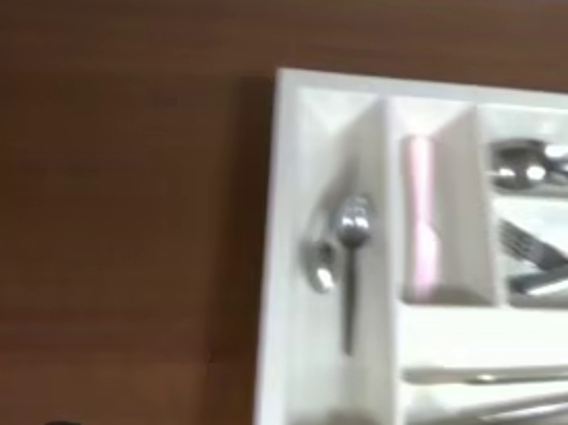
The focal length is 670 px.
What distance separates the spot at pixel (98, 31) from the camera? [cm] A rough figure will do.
Close to 67 cm.
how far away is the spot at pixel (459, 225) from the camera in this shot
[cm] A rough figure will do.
The spot at pixel (459, 225) sits about 55 cm away.
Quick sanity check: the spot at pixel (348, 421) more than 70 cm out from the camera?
No
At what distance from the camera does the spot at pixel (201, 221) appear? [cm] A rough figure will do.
Somewhere near 56 cm.
